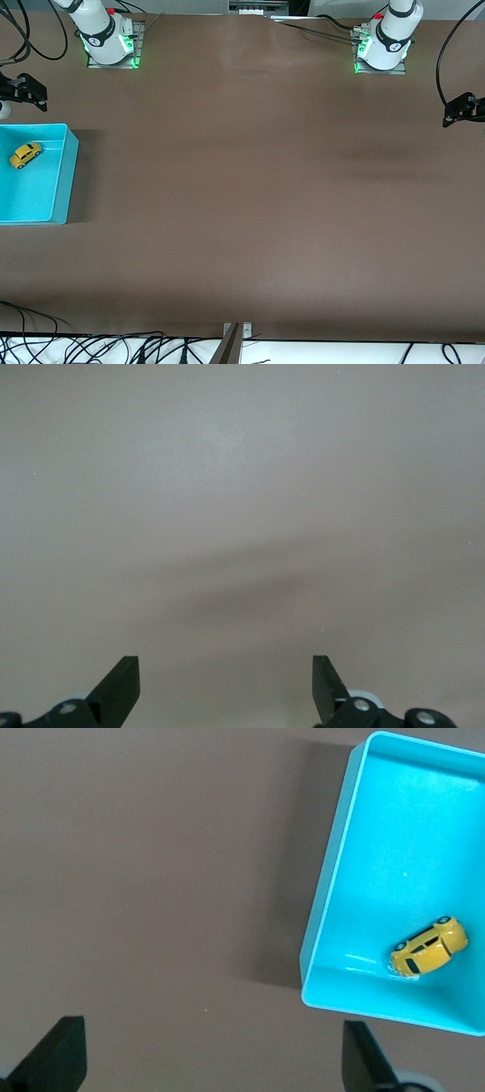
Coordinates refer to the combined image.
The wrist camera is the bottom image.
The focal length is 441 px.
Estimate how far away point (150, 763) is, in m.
0.56
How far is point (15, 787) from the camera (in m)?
0.56
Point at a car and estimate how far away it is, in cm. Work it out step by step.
Pixel: (428, 946)
Opposite edges: (395, 970), (463, 929)
Apparent size = √((463 − 395)² + (970 − 929)²) = 79 px
True size ≈ 10.4 cm
Depth = focal length × true size ÷ apparent size = 441 × 10.4 ÷ 79 = 58.1 cm
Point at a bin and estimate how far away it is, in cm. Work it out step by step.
Pixel: (329, 890)
Opposite edges: (402, 1022), (469, 751)
Apparent size = √((469 − 402)² + (1022 − 751)²) = 279 px
True size ≈ 32.0 cm
Depth = focal length × true size ÷ apparent size = 441 × 32.0 ÷ 279 = 50.6 cm
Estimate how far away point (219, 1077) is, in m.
0.66
